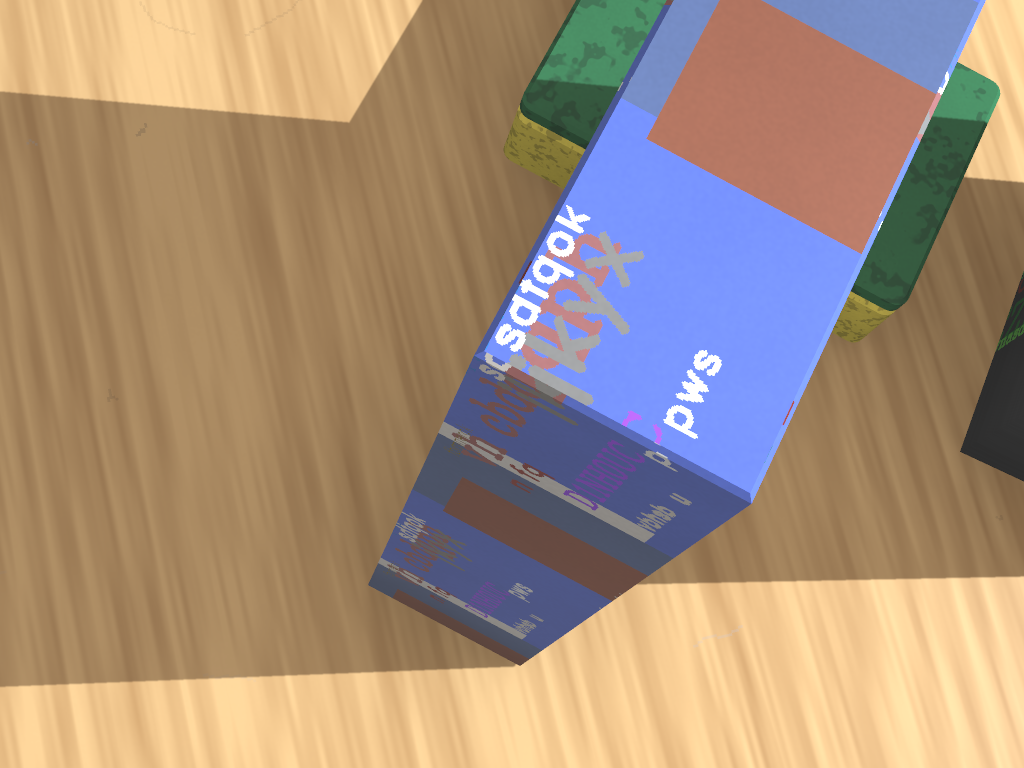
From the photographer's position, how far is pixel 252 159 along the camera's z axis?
37.8cm

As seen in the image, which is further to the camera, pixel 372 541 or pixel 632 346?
pixel 372 541

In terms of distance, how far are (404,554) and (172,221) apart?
10.6 centimetres

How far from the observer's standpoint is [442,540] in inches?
11.23

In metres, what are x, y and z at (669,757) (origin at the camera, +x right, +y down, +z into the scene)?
(0.033, 0.079, 0.356)

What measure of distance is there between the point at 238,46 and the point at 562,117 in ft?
0.263

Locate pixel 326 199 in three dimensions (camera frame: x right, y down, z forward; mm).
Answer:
(-42, -41, 378)

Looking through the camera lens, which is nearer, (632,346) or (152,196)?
(632,346)

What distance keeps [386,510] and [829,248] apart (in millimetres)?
175

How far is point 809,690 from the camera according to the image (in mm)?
364

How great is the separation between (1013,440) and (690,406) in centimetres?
19.2

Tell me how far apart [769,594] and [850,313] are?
0.065m

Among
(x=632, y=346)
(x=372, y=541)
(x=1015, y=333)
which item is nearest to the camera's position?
(x=632, y=346)

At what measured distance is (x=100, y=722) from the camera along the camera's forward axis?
0.340 m

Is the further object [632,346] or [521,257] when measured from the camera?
[521,257]

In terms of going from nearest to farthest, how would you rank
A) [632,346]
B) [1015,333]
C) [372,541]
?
[632,346] → [372,541] → [1015,333]

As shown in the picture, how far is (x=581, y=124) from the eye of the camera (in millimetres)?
359

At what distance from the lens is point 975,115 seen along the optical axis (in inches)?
14.74

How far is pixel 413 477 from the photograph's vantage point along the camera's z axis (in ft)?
1.192

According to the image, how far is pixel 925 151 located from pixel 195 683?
7.63 inches

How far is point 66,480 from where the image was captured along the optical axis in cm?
35.2

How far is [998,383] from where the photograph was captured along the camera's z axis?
0.379 metres

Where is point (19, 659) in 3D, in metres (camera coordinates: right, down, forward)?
(-0.100, 0.056, 0.341)
